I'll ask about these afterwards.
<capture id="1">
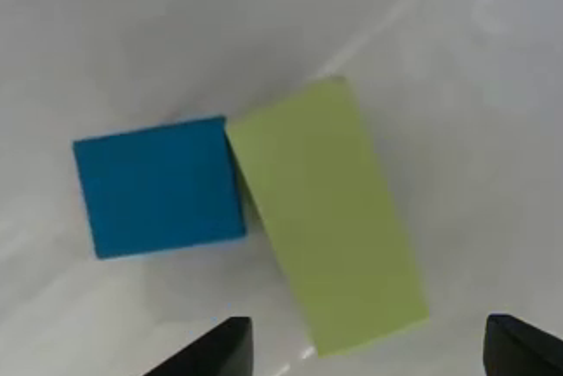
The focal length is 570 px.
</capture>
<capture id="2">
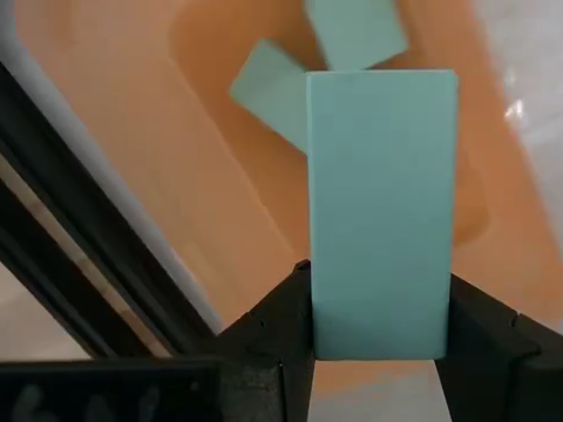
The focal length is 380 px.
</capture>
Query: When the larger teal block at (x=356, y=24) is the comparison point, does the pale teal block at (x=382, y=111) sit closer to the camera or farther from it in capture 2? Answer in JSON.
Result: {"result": "closer"}
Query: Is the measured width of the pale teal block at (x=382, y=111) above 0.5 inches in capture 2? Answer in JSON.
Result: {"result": true}
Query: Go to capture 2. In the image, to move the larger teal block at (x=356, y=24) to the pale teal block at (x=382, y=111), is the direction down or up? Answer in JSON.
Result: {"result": "down"}
